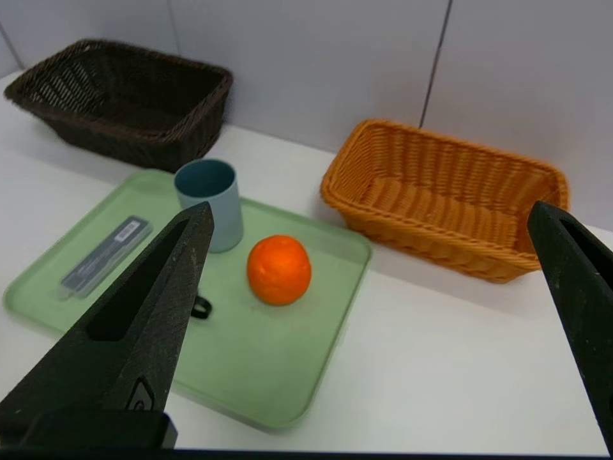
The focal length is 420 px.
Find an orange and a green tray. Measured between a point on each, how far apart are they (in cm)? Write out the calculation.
Orange: at (277, 257), depth ≈ 44.4 cm
Green tray: at (255, 355), depth ≈ 44.5 cm
Difference in the image plane ≈ 10.8 cm
Depth difference = 44.5 − 44.4 = 0.1 cm
Straight-line distance = √(difference in the image plane² + depth difference²) = √(10.8² + 0.1²) = 10.8 cm
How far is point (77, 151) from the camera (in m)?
0.659
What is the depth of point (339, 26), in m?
0.539
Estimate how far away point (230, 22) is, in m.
0.593
